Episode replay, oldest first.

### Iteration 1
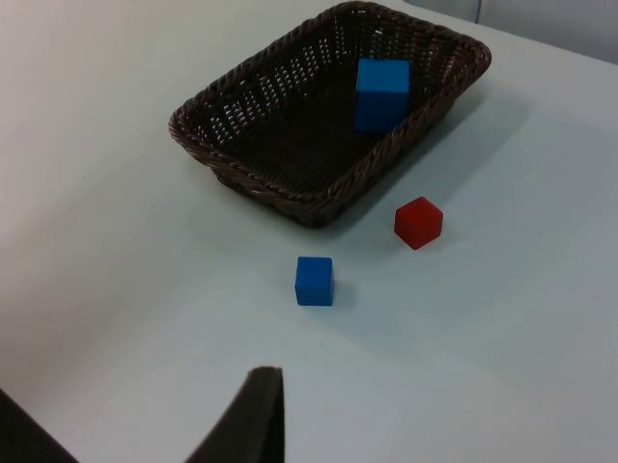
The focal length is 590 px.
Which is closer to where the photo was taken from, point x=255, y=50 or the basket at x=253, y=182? the basket at x=253, y=182
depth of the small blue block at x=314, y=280 0.458 m

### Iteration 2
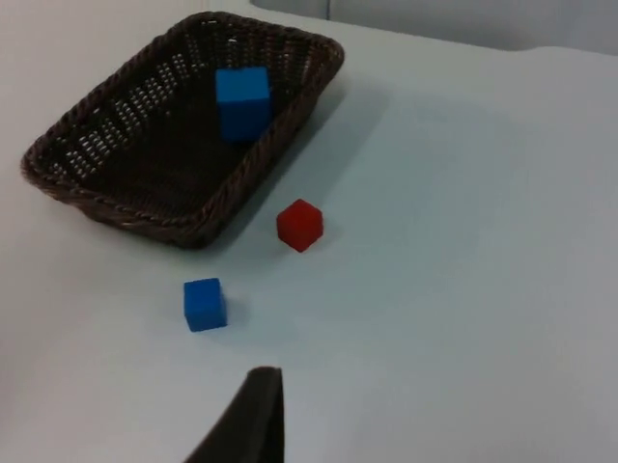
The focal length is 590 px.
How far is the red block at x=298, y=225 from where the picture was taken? 0.497 m
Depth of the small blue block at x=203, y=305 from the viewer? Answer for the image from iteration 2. 0.445 m
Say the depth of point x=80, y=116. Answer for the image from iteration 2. 0.543 m
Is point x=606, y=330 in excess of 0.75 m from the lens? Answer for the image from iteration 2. no
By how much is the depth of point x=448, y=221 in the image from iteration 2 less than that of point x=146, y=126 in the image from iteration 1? 0.118 m
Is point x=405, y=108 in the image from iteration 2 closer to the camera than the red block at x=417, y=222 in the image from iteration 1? no
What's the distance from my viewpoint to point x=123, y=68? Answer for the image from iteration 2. 0.585 m
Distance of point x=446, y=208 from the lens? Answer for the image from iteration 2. 0.540 m
